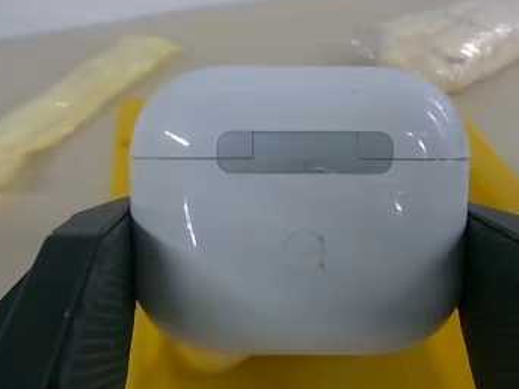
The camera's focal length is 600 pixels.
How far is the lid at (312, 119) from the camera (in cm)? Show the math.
True span ≈ 4.8 cm
Endpoints: (139, 119), (459, 119)
Span in pixels = 459 - 139 = 320 px
Distance = focal length · true span / span in pixels = 600 · 4.8 / 320 = 9.0 cm
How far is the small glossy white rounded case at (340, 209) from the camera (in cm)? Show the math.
True span ≈ 5.0 cm
Endpoints: (132, 209), (465, 209)
Span in pixels = 465 - 132 = 333 px
Distance = focal length · true span / span in pixels = 600 · 5.0 / 333 = 9.0 cm
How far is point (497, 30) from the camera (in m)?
0.426
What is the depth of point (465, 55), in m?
0.406
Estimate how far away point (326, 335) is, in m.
0.087
